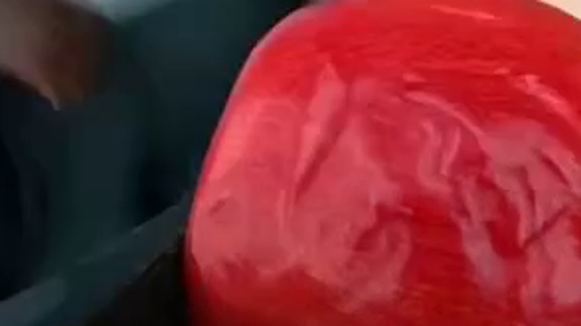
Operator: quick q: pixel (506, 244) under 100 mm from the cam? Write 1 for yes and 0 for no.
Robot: 1
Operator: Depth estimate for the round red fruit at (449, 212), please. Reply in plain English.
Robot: Looking through the camera, the round red fruit at (449, 212) is about 71 mm away.
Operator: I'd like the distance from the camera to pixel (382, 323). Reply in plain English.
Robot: Pixel (382, 323) appears at a camera distance of 73 mm.
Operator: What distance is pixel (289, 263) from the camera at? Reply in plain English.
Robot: The camera sees pixel (289, 263) at a depth of 76 mm.
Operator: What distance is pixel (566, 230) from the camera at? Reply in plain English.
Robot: The depth of pixel (566, 230) is 69 mm.
